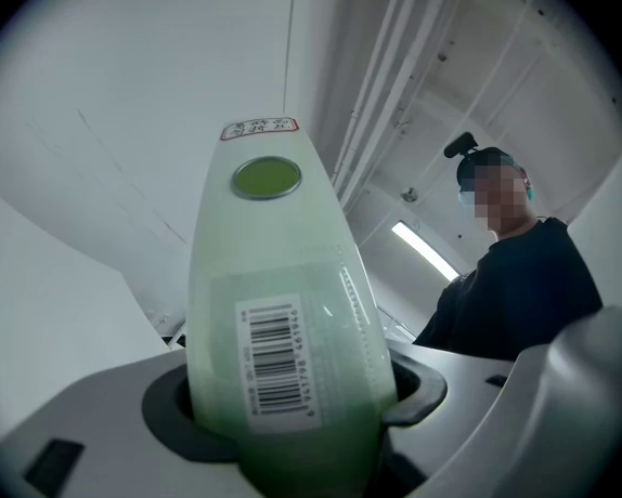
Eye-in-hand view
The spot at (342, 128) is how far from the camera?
roughly 1.84 m

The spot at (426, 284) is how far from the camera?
roughly 2.75 m

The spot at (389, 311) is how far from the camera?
roughly 3.33 m

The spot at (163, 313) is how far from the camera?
roughly 1.07 m

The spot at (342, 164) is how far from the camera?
roughly 1.65 m

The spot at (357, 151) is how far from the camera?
roughly 1.50 m

